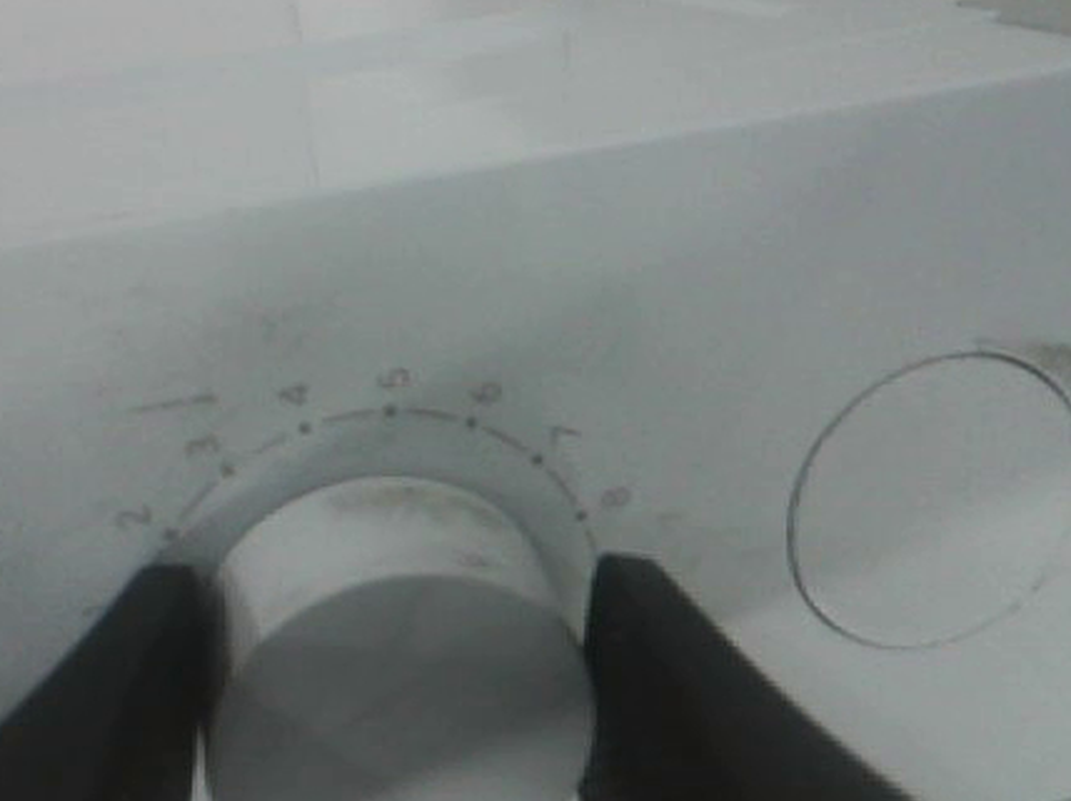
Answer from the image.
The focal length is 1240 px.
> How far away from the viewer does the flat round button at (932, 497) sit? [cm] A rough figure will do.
Close to 14 cm.
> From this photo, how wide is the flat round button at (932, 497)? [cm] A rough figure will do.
4 cm wide.
